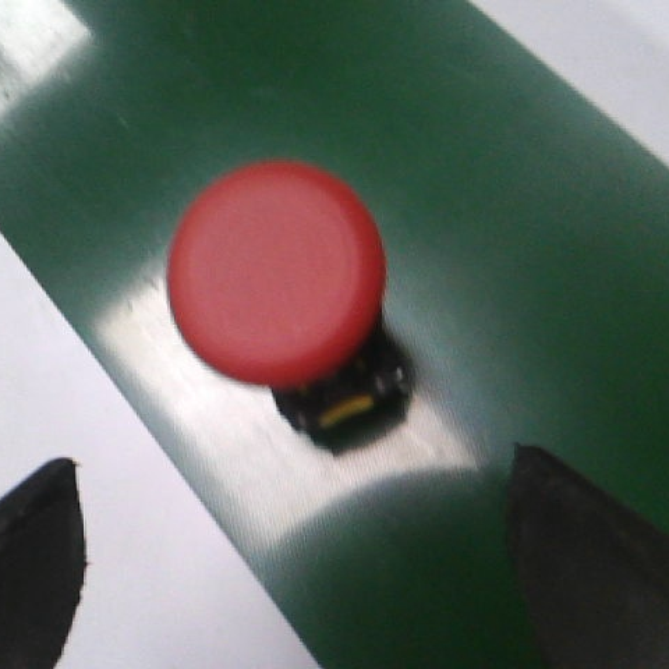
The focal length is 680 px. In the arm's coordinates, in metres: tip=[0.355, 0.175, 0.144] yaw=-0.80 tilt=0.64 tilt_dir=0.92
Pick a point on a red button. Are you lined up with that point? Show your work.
Red button: at (278, 257)
Going straight down, the gripper lands at: (335, 507)
Error right in the picture ~ -0.002 m
Error up in the picture ~ 0.040 m
Picture right, in the arm's axes = (cos(yaw), sin(yaw)) = (cos(-0.80), sin(-0.80)) = (0.697, -0.717)
Picture up, in the arm's axes = (-sin(yaw), cos(yaw)) = (0.717, 0.697)
Move = error right * picture right + error up * picture up = -0.002 * (0.697, -0.717) + 0.040 * (0.717, 0.697) = (0.027, 0.029) m
Goal = tip + move = (0.355, 0.175) + (0.027, 0.029) = (0.382, 0.204) m
Distance to move = sqrt(0.027**2 + 0.029**2) = 0.040 m
Lined up (within 0.02 m)? 0.040 >= 0.02, so no
